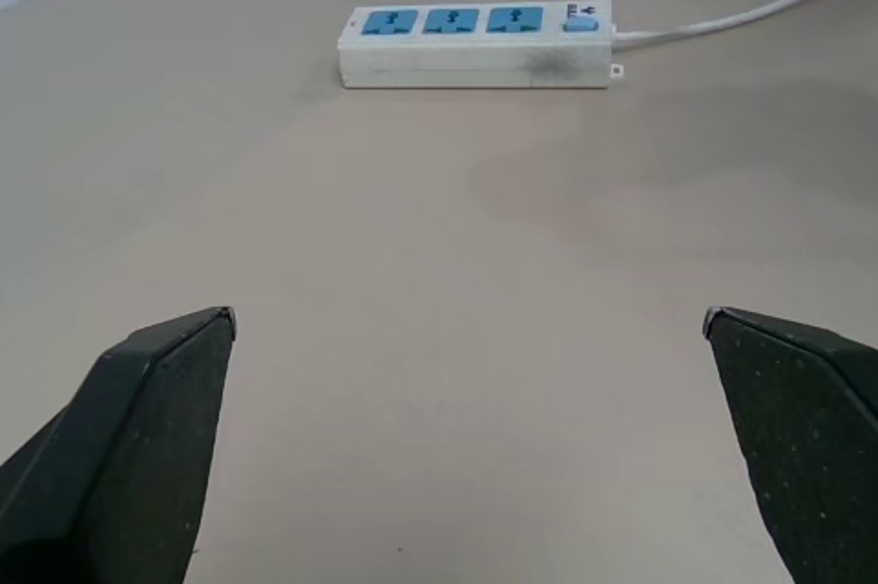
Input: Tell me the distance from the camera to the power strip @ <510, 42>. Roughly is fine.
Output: Around 43 cm
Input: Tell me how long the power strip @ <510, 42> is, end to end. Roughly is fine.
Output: Around 17 cm
